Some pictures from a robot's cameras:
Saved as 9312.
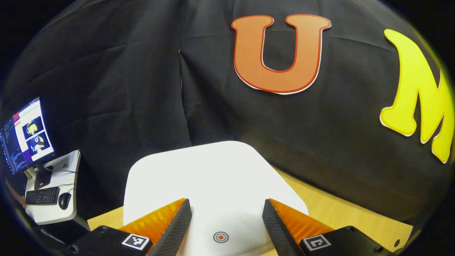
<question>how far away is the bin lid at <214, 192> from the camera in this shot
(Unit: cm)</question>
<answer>15.7</answer>
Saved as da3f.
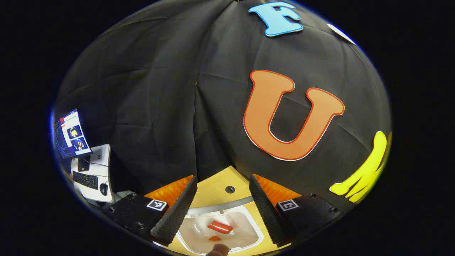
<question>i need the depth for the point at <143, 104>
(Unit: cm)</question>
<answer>42.2</answer>
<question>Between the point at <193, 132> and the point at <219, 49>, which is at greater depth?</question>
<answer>point at <193, 132></answer>
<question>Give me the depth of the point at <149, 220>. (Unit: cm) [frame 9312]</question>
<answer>8.9</answer>
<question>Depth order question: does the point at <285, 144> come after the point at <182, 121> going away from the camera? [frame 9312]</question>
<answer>no</answer>
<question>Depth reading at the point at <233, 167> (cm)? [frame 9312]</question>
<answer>19.6</answer>
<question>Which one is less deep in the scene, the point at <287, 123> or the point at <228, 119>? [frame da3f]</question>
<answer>point at <287, 123></answer>
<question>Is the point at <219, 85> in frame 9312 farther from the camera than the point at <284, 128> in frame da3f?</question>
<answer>yes</answer>
